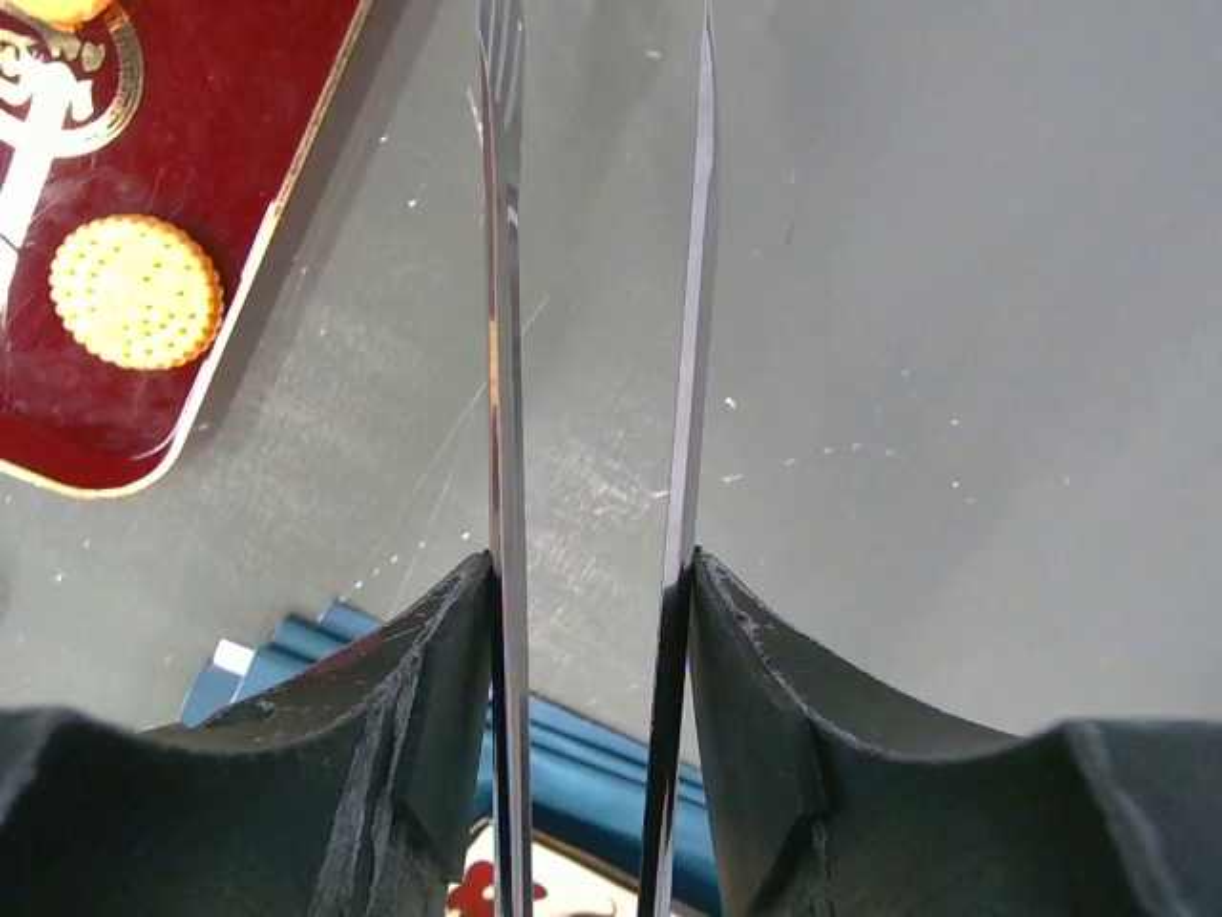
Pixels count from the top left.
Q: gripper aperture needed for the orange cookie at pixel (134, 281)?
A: Looks like 49mm.
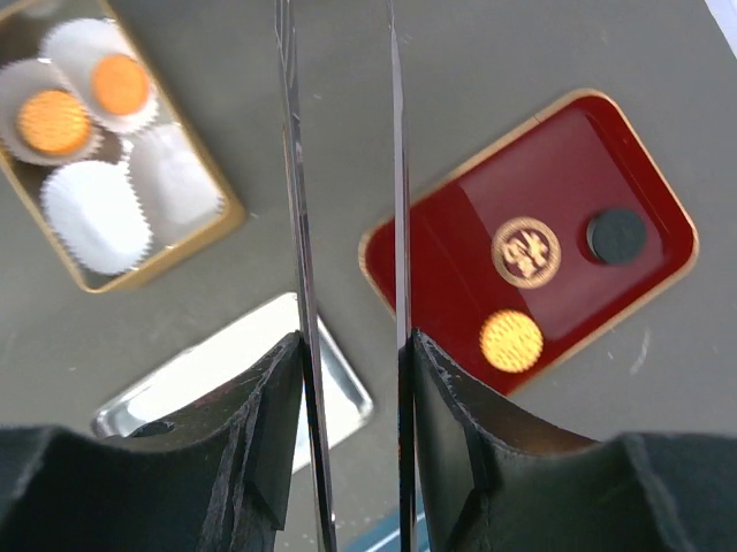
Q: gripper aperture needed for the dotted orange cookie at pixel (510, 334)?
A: Looks like 50mm.
